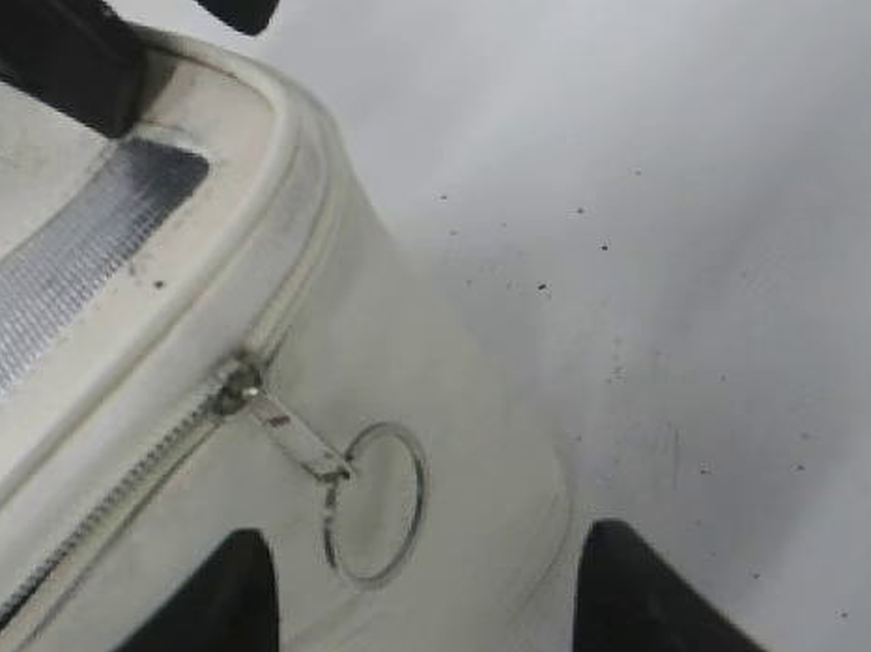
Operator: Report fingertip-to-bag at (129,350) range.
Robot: Approx. 0.054 meters
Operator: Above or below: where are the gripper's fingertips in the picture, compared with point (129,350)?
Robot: Below
